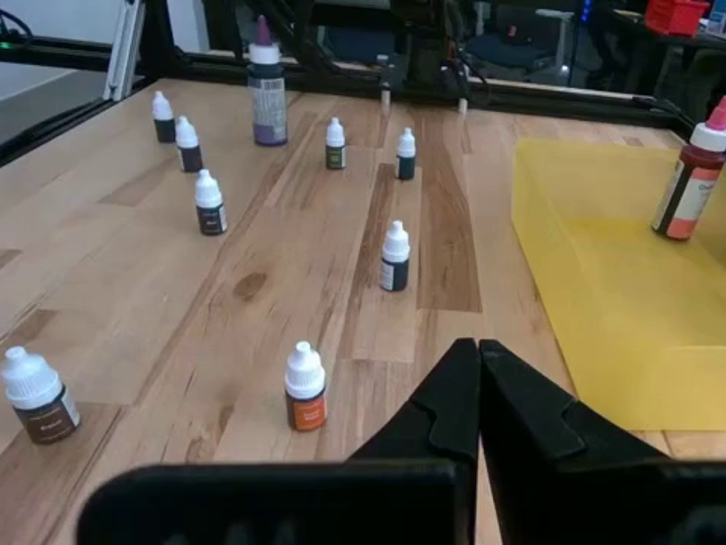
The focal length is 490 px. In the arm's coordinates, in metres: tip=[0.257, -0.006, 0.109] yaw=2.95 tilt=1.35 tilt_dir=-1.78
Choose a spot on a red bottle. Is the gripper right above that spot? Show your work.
Red bottle: at (693, 173)
Spot straight below the gripper: below the image
Error right in the image ≈ 0.218 m
Error up in the image ≈ 0.304 m
Image right, in the arm's axes = (cos(yaw), sin(yaw)) = (cos(2.95), sin(2.95)) = (-0.982, 0.190)
Image up, in the arm's axes = (-sin(yaw), cos(yaw)) = (-0.190, -0.982)
Move = error right × image right + error up × image up = 0.218 × (-0.982, 0.190) + 0.304 × (-0.190, -0.982) = (-0.272, -0.257) m
Target = tip + move = (0.257, -0.006) + (-0.272, -0.257) = (-0.015, -0.263) m
Length of the move = √((-0.272)² + (-0.257)²) = 0.374 m
Lined up (within 0.02 m)? 0.374 ≥ 0.02, so no
